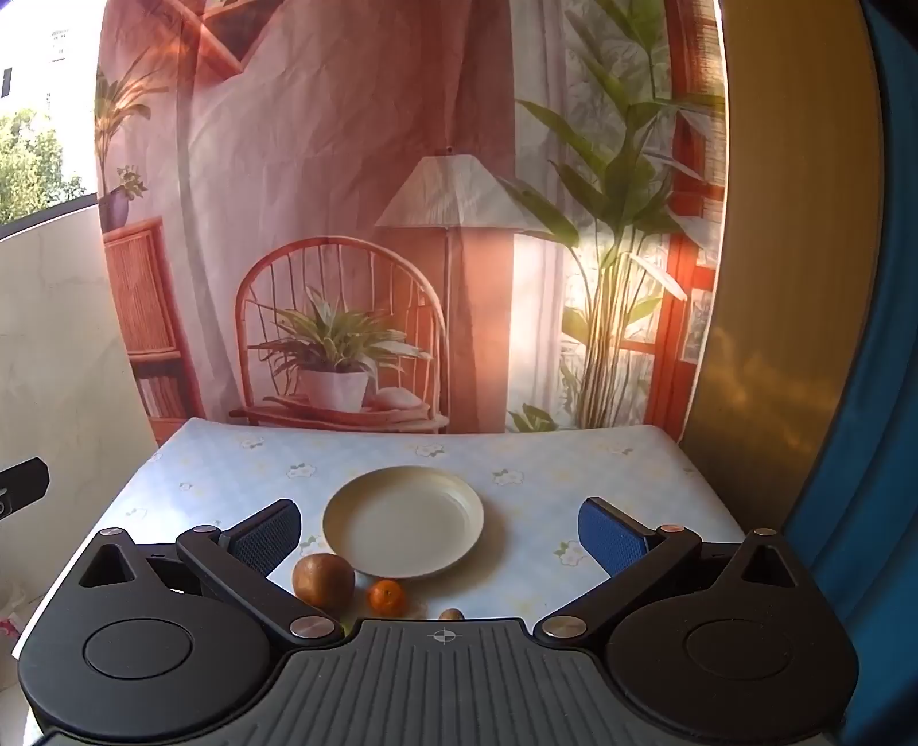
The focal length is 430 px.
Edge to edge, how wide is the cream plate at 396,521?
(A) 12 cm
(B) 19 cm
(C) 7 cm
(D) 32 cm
(B) 19 cm
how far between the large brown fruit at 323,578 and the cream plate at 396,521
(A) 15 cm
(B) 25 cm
(A) 15 cm
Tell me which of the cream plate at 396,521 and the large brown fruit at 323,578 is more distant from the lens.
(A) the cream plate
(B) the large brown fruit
(A) the cream plate
